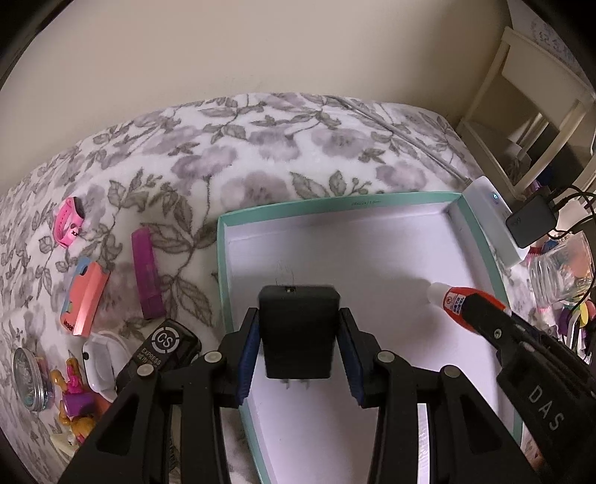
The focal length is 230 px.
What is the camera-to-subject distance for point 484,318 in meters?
0.093

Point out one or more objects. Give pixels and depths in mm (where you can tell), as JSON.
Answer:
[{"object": "black plug adapter", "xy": [298, 331], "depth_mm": 102}, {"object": "teal-rimmed white box lid", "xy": [335, 203], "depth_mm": 169}, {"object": "pink watch", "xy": [69, 222]}, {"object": "bottle", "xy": [452, 298], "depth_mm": 131}, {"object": "coral case", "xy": [86, 303]}, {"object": "purple stick", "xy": [147, 274], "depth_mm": 152}]

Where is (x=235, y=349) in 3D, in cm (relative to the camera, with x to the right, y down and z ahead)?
(-2.4, 3.7, 8.4)

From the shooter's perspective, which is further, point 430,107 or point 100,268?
point 430,107

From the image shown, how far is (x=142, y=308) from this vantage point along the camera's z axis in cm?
14.1

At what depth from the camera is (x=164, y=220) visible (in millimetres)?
181

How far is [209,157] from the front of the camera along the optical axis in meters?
0.214

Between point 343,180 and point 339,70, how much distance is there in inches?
8.92

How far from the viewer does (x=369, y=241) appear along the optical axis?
7.26 inches

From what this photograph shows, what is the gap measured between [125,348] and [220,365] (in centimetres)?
11.0

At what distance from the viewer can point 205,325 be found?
15.0cm

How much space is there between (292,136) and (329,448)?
295 millimetres

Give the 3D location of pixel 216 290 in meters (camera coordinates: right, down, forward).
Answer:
(-0.059, 0.025, 0.162)

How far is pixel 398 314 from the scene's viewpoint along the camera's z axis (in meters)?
0.160

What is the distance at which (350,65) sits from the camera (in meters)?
0.261

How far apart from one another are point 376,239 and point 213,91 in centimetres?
32.2

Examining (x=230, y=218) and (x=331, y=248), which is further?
(x=331, y=248)

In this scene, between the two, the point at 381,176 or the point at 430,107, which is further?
the point at 430,107
